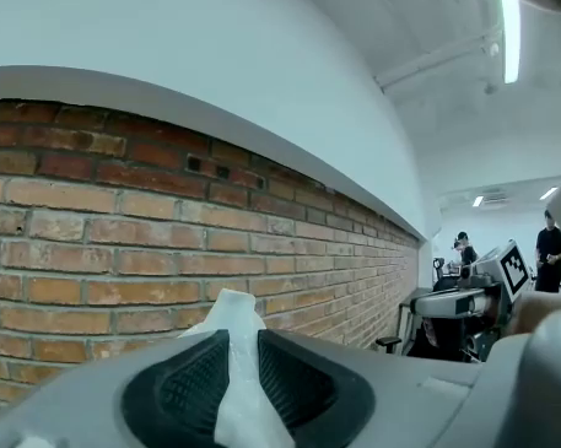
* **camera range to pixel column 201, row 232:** 0.385 m
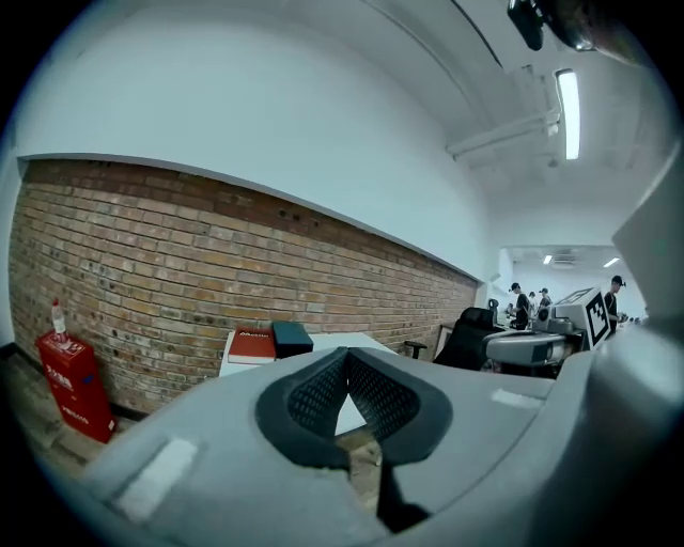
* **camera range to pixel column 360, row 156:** 0.839 m
